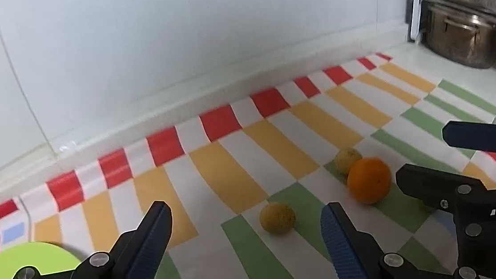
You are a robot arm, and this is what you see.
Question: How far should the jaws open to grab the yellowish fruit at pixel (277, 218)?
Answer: Around 2.7 cm

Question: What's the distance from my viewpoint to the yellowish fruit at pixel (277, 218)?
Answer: Around 20.2 cm

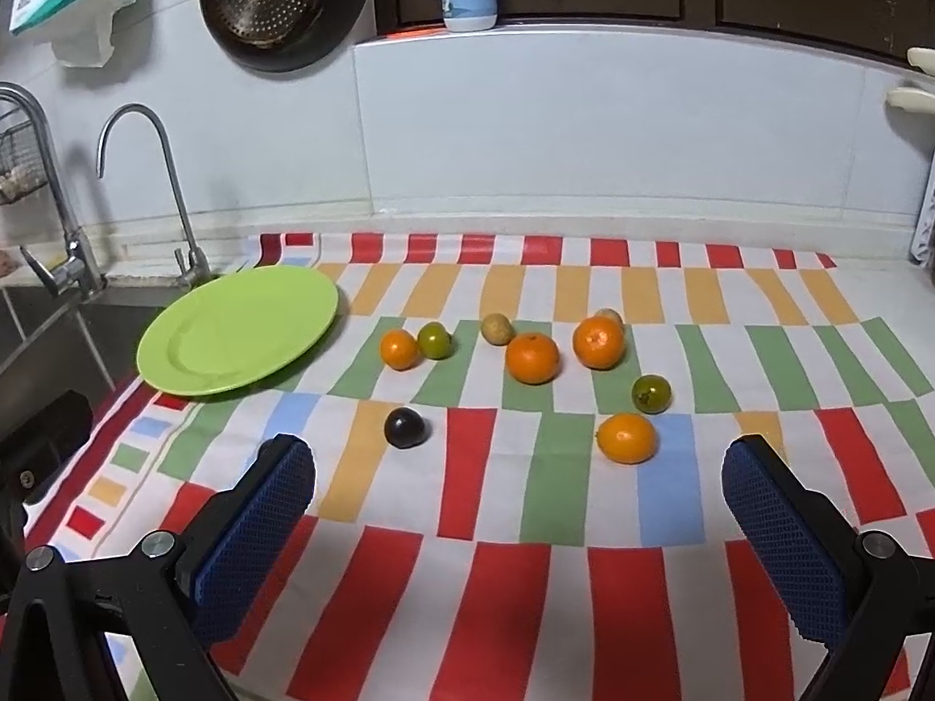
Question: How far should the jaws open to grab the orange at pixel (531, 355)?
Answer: Around 4.1 cm

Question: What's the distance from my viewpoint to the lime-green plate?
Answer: Around 44.0 cm

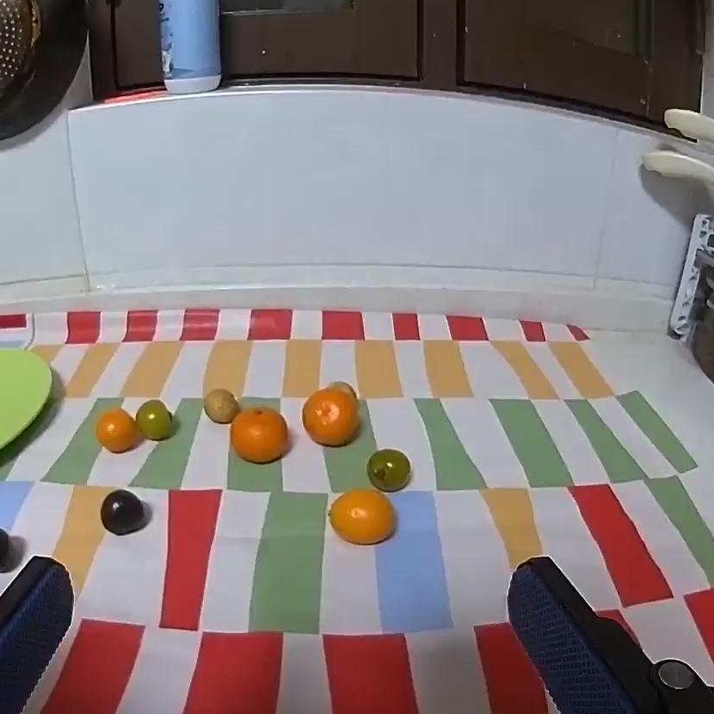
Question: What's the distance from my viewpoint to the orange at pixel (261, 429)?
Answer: Around 36.1 cm

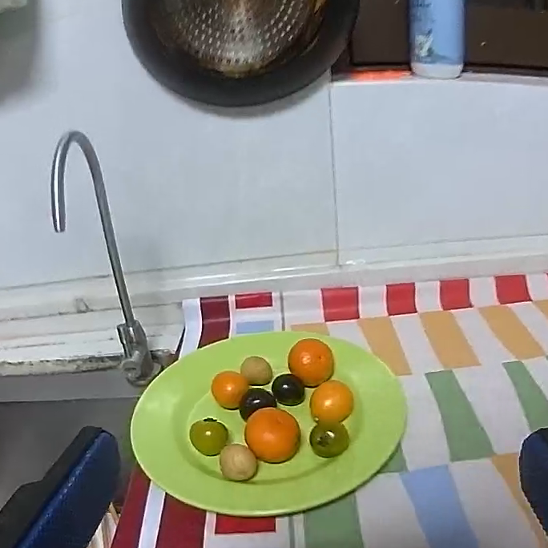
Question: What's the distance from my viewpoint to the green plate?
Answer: Around 40.4 cm

